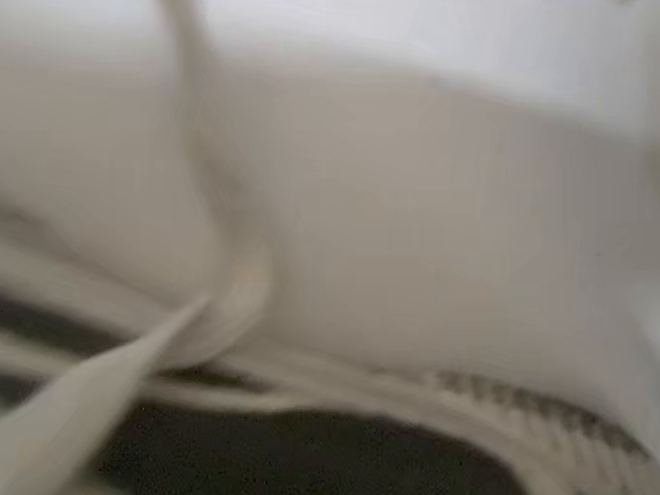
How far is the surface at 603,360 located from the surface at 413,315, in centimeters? The distance separating the surface at 603,360 and the surface at 413,315 is roughly 4.4 centimeters.
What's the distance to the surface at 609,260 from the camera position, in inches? The estimated depth of the surface at 609,260 from the camera is 5.4 inches.
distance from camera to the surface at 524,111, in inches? The surface at 524,111 appears at a camera distance of 5.2 inches.
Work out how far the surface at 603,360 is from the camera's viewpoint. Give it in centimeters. The camera is separated from the surface at 603,360 by 14.3 centimeters.
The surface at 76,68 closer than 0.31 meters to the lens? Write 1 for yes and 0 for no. 1
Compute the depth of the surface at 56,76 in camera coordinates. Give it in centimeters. In this image, the depth of the surface at 56,76 is roughly 14.2 centimeters.
